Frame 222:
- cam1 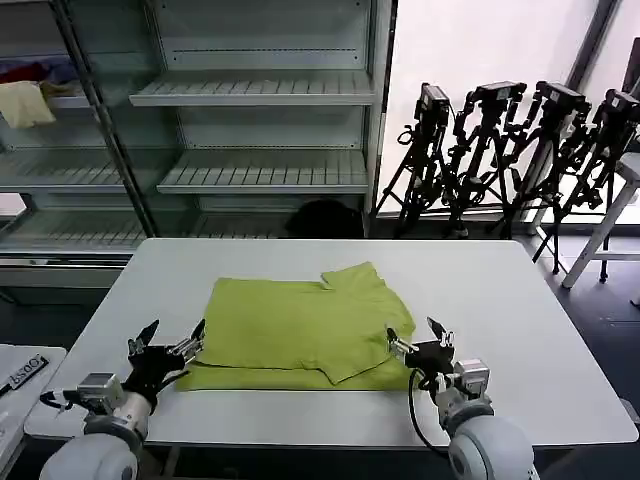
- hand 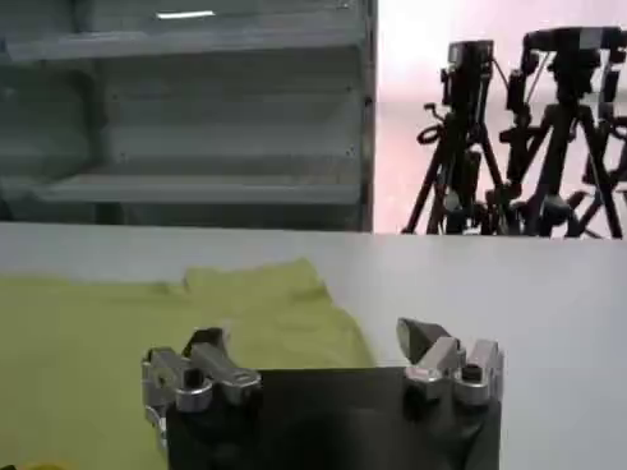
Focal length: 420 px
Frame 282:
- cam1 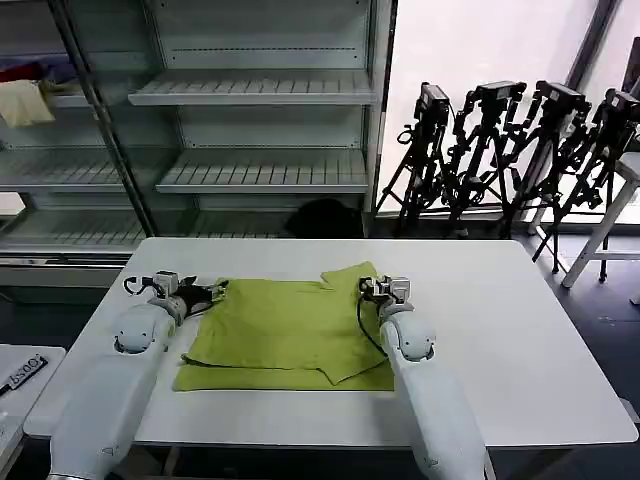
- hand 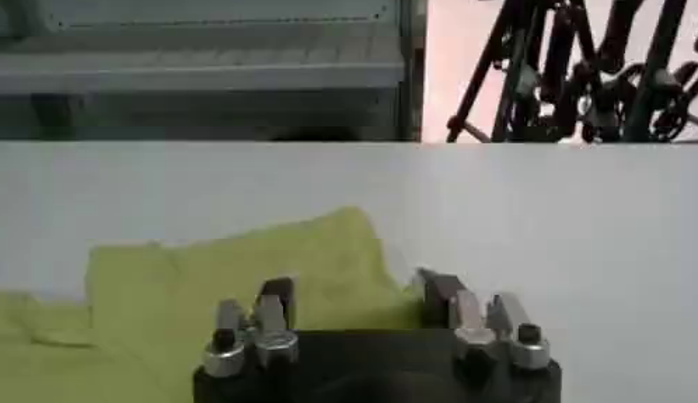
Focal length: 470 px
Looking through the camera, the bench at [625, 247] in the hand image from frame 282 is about 247 millimeters away.
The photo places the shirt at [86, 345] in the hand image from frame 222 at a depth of 366 millimeters.
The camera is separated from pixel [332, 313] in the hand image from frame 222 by 399 millimeters.
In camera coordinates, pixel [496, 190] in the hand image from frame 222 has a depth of 1107 millimeters.
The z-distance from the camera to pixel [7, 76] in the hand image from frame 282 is 840 millimeters.
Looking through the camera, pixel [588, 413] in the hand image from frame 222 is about 279 millimeters away.
